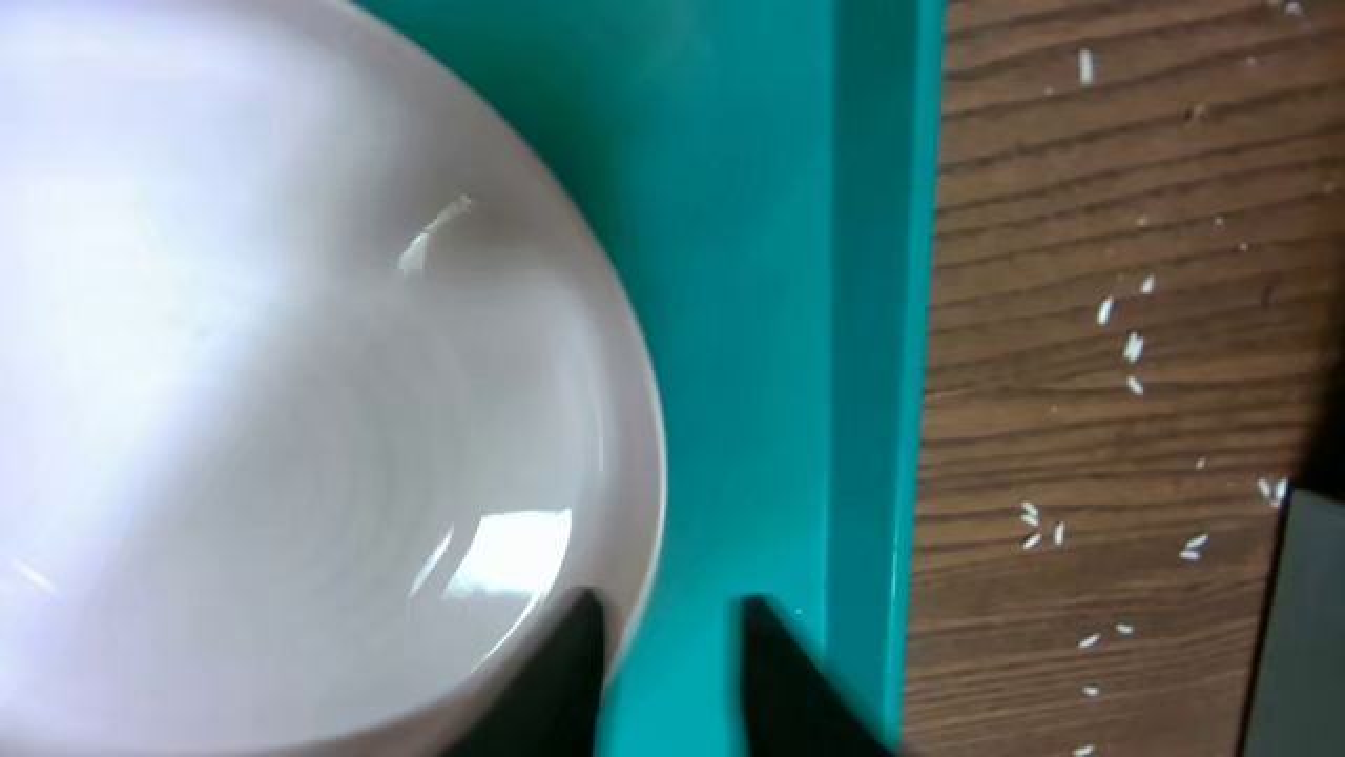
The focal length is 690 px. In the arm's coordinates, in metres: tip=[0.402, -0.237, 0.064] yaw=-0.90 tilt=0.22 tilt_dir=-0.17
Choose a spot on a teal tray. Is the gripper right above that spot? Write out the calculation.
Teal tray: at (726, 118)
Spot straight below the gripper: (628, 459)
Gap right in the image ≈ 0.021 m
Gap up in the image ≈ 0.070 m
Image right, in the arm's axes = (cos(yaw), sin(yaw)) = (cos(-0.90), sin(-0.90)) = (0.622, -0.783)
Image up, in the arm's axes = (-sin(yaw), cos(yaw)) = (0.783, 0.622)
Move = gap right × image right + gap up × image up = 0.021 × (0.622, -0.783) + 0.070 × (0.783, 0.622) = (0.068, 0.027) m
Target = tip + move = (0.402, -0.237) + (0.068, 0.027) = (0.470, -0.210) m
Distance to move = √(0.068² + 0.027²) = 0.073 m
Lined up (within 0.02 m)? 0.073 ≥ 0.02, so no
